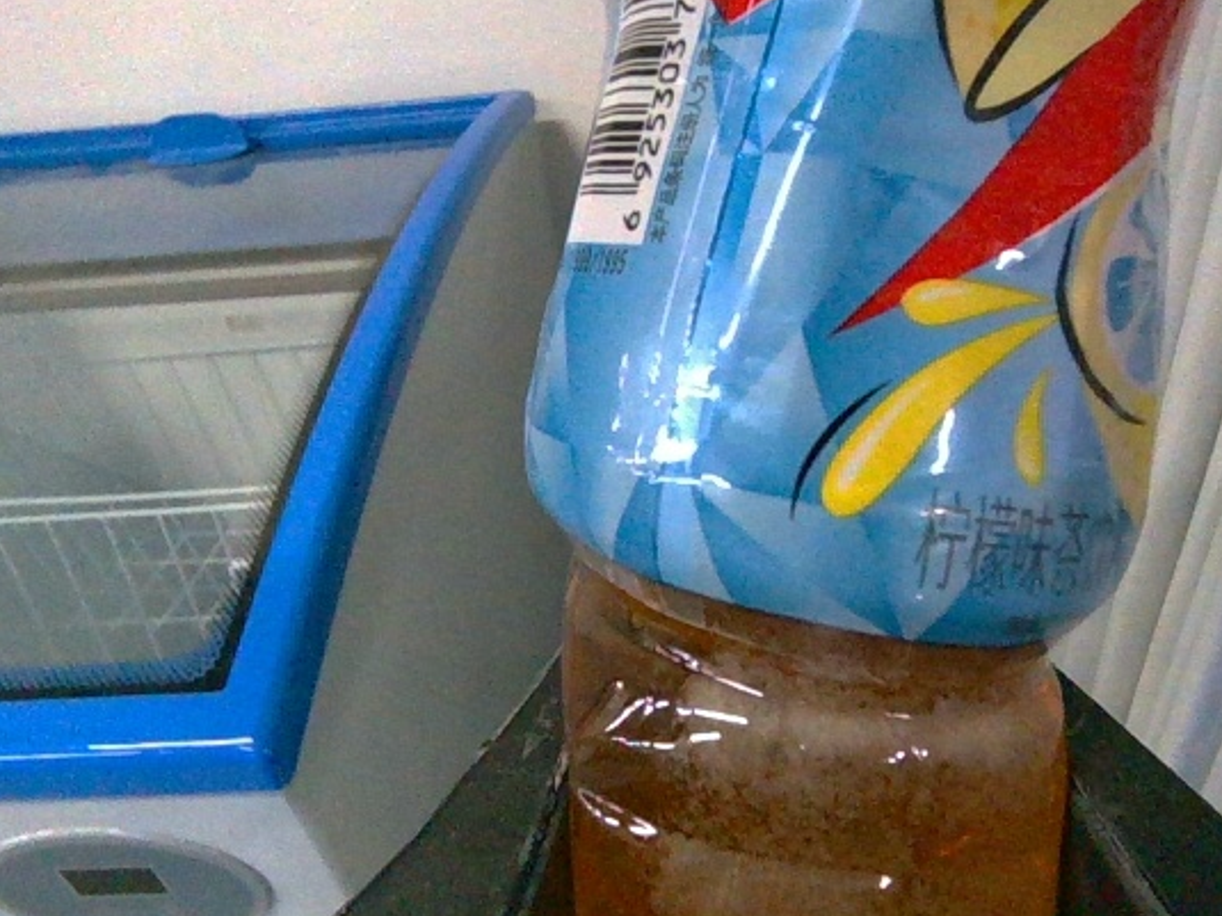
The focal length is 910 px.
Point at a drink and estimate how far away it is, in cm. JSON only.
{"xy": [848, 334], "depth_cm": 6.3}
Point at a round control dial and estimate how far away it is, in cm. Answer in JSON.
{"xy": [117, 882], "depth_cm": 41.0}
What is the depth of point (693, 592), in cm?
6.7
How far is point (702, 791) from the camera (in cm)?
6.7
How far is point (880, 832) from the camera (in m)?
0.066
